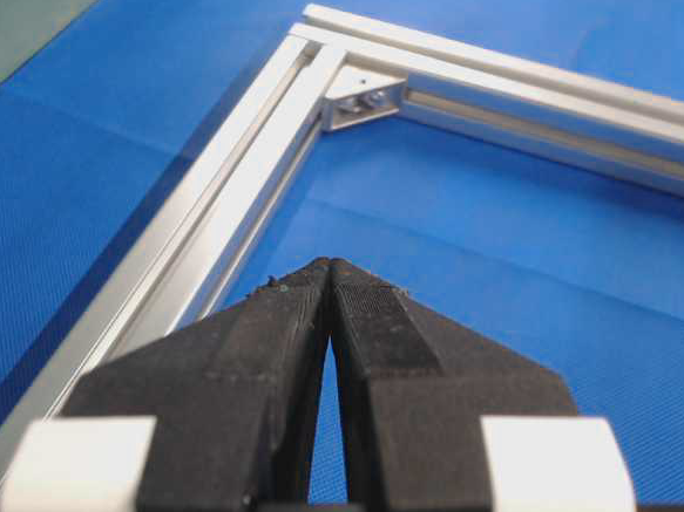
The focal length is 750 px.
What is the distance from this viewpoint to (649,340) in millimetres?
280

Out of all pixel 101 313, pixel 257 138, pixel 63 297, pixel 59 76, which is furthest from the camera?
pixel 59 76

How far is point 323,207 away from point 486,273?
7.2cm

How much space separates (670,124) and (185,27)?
244mm

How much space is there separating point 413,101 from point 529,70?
2.09 inches

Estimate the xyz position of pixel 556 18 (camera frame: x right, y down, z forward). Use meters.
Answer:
(0.122, -0.136, 0.427)

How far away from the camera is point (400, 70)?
1.101ft

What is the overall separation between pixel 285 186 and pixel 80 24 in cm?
16.7

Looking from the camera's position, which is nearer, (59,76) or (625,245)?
(625,245)

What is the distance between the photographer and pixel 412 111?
347mm

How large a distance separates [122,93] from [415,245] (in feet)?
0.53

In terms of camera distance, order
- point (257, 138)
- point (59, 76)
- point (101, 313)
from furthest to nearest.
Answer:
point (59, 76), point (257, 138), point (101, 313)

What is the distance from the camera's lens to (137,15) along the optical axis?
40.0 centimetres

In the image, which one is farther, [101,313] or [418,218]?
[418,218]

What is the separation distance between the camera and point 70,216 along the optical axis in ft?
0.98

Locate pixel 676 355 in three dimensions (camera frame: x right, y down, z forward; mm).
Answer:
(122, 37, 276)

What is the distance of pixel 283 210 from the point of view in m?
0.31

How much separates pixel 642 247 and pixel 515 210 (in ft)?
0.18

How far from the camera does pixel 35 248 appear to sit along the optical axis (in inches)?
11.31

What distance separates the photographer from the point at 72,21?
1.276 feet

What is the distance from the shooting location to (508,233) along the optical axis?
1.017ft

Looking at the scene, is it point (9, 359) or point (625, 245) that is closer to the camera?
point (9, 359)

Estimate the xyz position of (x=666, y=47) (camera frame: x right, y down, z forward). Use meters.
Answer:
(0.180, -0.115, 0.415)
